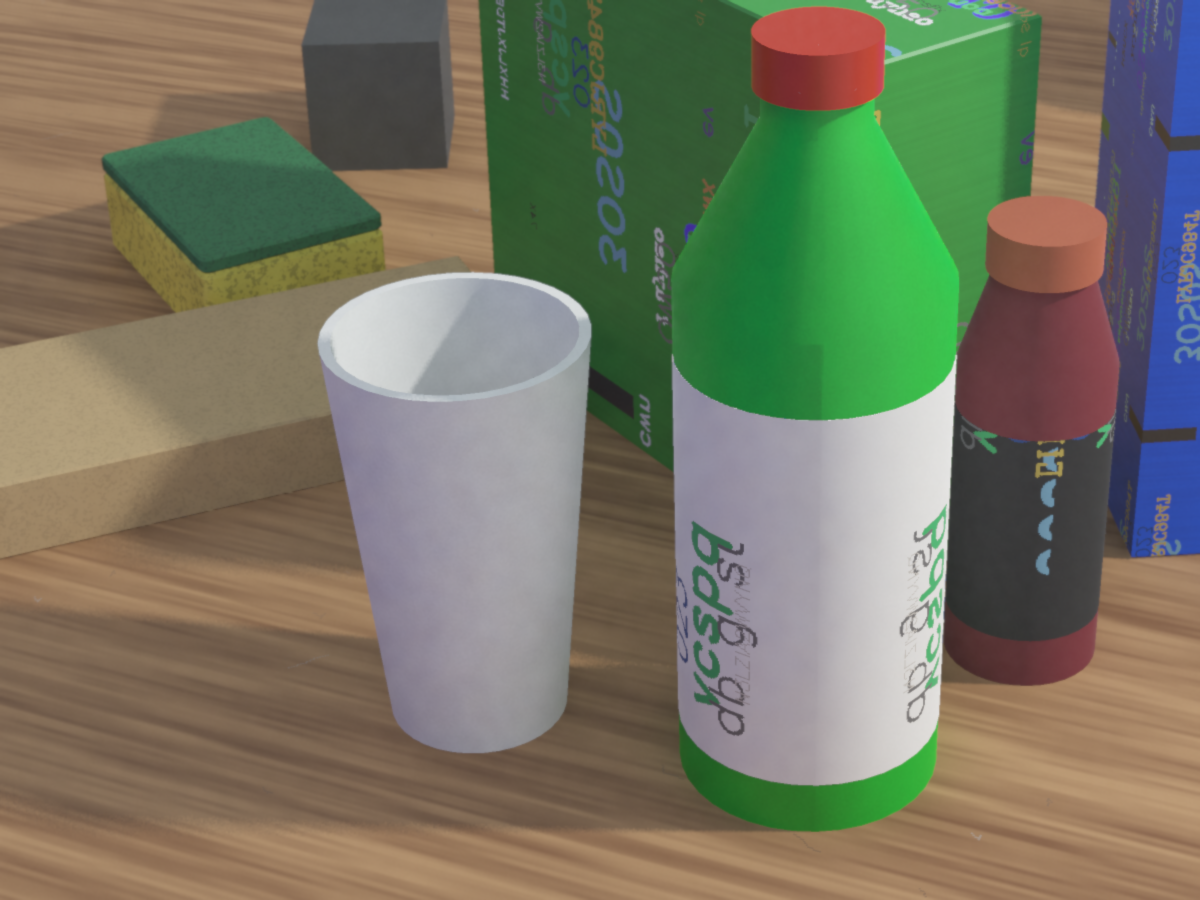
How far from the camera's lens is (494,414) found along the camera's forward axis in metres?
0.602

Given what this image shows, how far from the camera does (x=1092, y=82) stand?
1.046 metres

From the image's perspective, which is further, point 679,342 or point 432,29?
point 432,29

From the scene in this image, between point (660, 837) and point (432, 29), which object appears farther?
point (432, 29)

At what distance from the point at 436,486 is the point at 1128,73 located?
0.241 meters

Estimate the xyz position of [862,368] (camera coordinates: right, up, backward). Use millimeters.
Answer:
(60, 18, -565)

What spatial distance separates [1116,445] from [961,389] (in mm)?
110

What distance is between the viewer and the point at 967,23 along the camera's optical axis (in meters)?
0.659

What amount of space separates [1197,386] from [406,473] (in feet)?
0.779

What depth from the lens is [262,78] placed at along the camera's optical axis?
42.46 inches

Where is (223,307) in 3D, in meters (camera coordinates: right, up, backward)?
(-0.126, 0.048, -0.836)

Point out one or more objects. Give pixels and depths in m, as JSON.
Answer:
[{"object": "block", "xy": [379, 84], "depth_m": 0.973}, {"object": "cup", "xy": [465, 494], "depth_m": 0.614}]

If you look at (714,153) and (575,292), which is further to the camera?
(575,292)

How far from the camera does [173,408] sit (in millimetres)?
777

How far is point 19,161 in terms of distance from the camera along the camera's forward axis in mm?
1010

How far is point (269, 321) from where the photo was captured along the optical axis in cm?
82.6

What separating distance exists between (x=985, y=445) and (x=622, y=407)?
17.5 cm

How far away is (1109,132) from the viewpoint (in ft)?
2.397
